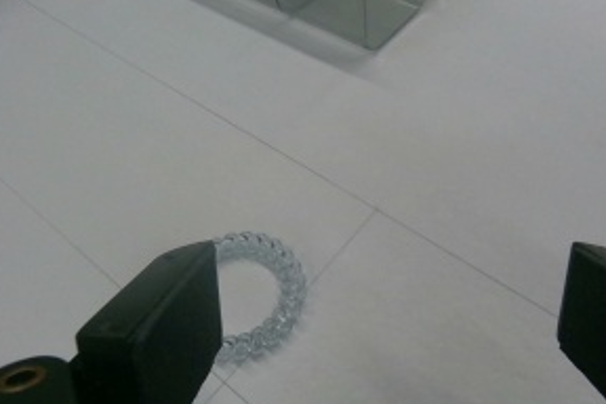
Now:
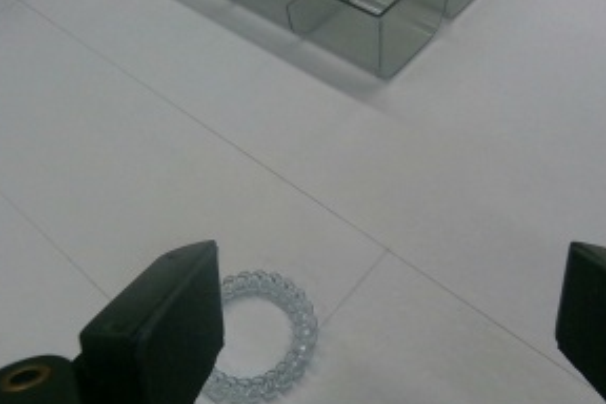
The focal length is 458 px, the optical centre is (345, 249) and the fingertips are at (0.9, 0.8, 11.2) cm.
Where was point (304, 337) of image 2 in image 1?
[292, 295]
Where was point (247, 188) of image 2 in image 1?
[237, 158]
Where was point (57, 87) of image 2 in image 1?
[51, 72]
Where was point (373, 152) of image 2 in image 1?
[361, 119]
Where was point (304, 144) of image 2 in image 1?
[292, 114]
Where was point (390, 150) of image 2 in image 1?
[378, 116]
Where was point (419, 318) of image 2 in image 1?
[410, 274]
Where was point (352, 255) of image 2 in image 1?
[341, 215]
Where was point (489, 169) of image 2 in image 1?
[477, 131]
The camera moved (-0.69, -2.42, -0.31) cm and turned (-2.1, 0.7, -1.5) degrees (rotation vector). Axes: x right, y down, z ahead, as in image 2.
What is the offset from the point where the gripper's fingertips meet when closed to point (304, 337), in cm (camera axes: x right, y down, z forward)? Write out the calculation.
In image 1: (292, 295)
Lens distortion: small
Without the rotation = (292, 295) rotated by (2.1, -0.7, 1.5) degrees = (286, 277)
Parallax in y = 277 - 337 = -60 px
Pixels from centre = 277 - 249 = 28 px
Depth = (focal length * move down - pixels from centre * move ahead) / parallax = (458 * (-2.42) - 28 * (-0.31)) / (-60) = (-1108.36 - (-8.68)) / (-60) = -1099.68 / (-60) = 18.3 cm
Right of the camera = (x - centre x) * depth / focal length = (304 - 345) * 18.3 / 458 = -1.6 cm
Down from the camera = (y - centre y) * depth / focal length = (337 - 249) * 18.3 / 458 = 3.5 cm
From the fingertips = (right, down, depth) - fingertips = (-1.6, 3.5, 18.3) - (0.9, 0.8, 11.2) = (-2.5, 2.7, 7.1) cm
Is that point where the fingertips would close? no
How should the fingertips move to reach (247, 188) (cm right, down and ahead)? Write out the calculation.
In image 1: (237, 158)
Lens distortion: small
Without the rotation = (237, 158) rotated by (2.1, -0.7, 1.5) degrees = (233, 137)
Parallax in y = 137 - 188 = -51 px
Pixels from centre = 137 - 249 = -112 px
Depth = (focal length * move down - pixels from centre * move ahead) / parallax = (458 * (-2.42) - (-112) * (-0.31)) / (-51) = (-1108.36 - 34.72) / (-51) = -1143.08 / (-51) = 22.4 cm
Right of the camera = (x - centre x) * depth / focal length = (247 - 345) * 22.4 / 458 = -4.8 cm
Down from the camera = (y - centre y) * depth / focal length = (188 - 249) * 22.4 / 458 = -3.0 cm
From the fingertips = (right, down, depth) - fingertips = (-4.8, -3.0, 22.4) - (0.9, 0.8, 11.2) = (-5.7, -3.8, 11.2) cm
Is that point where the fingertips would close? no
